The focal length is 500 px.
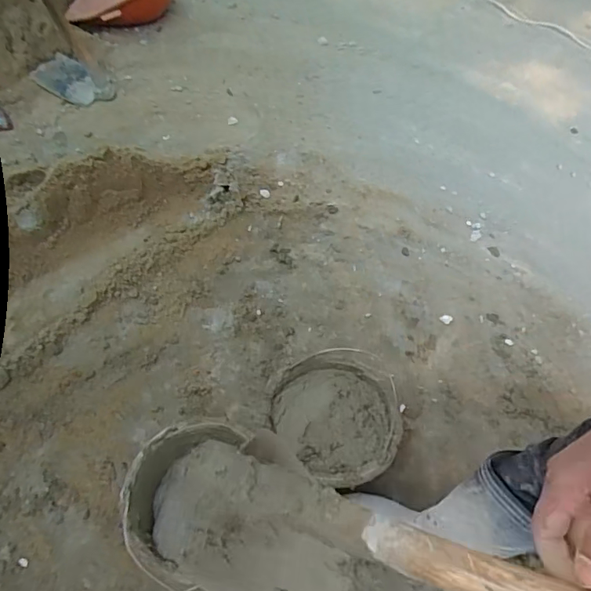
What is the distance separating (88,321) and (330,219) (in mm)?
694

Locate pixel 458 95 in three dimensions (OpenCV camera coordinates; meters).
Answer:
(0.596, -0.730, 1.812)

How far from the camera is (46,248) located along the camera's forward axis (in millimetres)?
1285

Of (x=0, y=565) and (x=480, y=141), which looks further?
(x=480, y=141)

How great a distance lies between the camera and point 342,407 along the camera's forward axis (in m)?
0.920

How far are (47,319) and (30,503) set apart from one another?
1.417ft

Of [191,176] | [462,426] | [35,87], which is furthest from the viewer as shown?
[35,87]

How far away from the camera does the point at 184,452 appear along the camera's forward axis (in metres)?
0.911

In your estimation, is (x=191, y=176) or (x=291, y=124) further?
(x=291, y=124)

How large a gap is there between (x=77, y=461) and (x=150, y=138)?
1.021m

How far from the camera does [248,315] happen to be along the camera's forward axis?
3.988ft

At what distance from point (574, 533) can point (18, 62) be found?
6.297 ft

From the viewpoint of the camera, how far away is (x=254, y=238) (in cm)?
135.7

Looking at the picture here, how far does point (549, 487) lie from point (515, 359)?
888mm

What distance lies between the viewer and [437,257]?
52.61 inches

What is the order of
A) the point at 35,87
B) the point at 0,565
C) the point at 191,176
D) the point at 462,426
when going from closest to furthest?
the point at 0,565
the point at 462,426
the point at 191,176
the point at 35,87

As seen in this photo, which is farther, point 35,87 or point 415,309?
point 35,87

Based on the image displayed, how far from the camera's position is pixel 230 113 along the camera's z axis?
1686 millimetres

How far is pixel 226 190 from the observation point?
55.23 inches

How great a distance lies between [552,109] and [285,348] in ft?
4.382

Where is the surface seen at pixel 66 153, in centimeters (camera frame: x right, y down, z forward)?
(-70.5, -43.8, 152.8)

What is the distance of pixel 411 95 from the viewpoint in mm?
1814

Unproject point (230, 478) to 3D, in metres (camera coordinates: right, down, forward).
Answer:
(-0.061, 0.170, 0.462)
